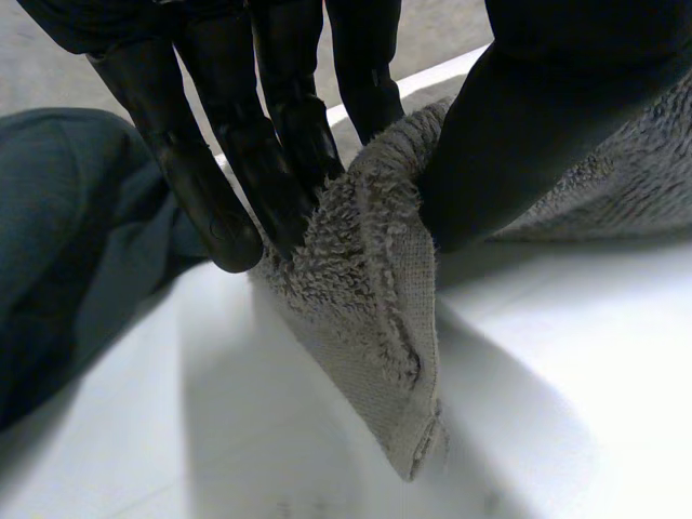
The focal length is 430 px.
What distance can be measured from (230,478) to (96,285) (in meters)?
0.123

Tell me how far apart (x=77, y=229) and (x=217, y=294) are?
0.071 meters

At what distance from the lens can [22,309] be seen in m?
0.163

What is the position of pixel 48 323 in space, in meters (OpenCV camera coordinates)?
(-0.127, 0.026, 0.178)

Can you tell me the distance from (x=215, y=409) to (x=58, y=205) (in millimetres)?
113

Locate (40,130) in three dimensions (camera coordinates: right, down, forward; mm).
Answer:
(-157, -68, 216)

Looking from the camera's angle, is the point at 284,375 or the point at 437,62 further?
the point at 437,62

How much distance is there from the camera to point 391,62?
647 mm

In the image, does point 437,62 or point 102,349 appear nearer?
point 102,349

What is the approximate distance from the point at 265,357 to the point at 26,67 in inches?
21.48

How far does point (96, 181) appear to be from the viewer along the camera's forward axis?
215 millimetres

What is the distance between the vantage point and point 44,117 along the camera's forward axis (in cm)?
22.5

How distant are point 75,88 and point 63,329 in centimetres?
46.9

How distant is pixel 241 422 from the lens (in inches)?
6.06

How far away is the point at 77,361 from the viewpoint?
0.188 m

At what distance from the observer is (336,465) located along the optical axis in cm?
13.4

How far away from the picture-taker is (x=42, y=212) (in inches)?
6.94

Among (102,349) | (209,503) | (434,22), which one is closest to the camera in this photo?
(209,503)

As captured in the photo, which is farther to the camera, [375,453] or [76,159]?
[76,159]

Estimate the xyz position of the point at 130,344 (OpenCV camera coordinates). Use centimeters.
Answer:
(-10.4, 3.9, 20.3)

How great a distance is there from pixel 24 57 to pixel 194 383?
21.12 inches

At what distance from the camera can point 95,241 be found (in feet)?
0.701

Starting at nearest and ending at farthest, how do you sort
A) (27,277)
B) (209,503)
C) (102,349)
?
1. (209,503)
2. (27,277)
3. (102,349)
